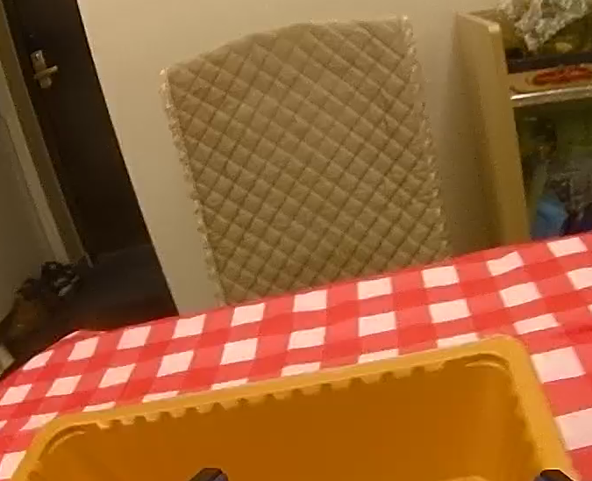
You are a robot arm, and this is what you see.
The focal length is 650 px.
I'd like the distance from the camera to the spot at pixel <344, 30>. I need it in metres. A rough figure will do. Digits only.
1.07
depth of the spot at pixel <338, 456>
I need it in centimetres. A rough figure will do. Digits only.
33
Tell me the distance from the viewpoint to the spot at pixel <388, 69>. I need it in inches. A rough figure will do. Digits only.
42
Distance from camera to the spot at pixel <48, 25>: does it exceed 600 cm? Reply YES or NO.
NO
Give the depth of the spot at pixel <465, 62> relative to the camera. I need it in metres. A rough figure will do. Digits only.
1.19
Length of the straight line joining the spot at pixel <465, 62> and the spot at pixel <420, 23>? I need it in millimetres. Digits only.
123
